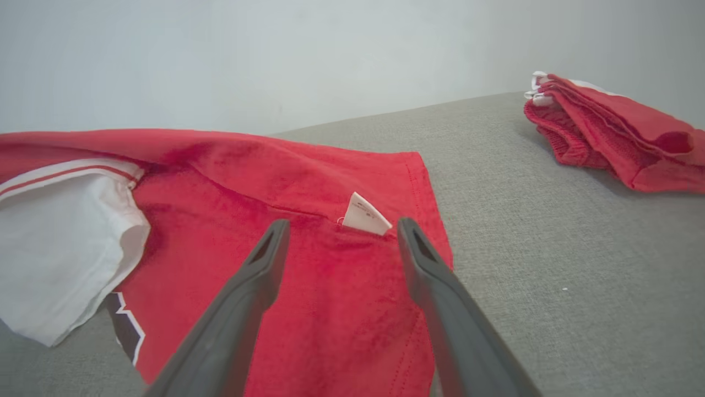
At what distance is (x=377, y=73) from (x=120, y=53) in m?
0.510

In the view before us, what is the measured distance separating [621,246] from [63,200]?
39.2 centimetres

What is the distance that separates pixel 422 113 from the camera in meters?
0.386

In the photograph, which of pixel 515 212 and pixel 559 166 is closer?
pixel 515 212

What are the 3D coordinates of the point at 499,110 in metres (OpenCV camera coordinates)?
(0.196, -0.146, 0.353)

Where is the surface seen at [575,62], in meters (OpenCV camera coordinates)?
(0.463, -0.327, 0.531)

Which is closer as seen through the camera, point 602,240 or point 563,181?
point 602,240

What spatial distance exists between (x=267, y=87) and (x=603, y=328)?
61.6 cm

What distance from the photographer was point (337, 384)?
13.9 centimetres

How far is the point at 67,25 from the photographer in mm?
465

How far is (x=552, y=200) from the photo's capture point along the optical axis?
0.206 meters

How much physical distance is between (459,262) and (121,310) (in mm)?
250

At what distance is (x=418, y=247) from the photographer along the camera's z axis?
9.6 centimetres

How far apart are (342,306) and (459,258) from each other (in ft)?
0.278

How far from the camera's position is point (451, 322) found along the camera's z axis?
0.223 feet

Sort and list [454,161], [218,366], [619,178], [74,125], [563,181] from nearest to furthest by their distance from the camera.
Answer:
[218,366], [619,178], [563,181], [454,161], [74,125]

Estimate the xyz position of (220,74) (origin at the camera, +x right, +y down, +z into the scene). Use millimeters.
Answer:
(-268, -294, 532)

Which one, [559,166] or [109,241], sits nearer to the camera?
[109,241]

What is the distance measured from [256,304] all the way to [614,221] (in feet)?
0.789

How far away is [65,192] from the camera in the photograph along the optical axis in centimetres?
18.7

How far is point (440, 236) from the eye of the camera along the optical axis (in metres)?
0.194

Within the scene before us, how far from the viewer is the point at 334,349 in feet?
0.509

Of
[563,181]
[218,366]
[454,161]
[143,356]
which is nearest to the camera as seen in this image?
[218,366]
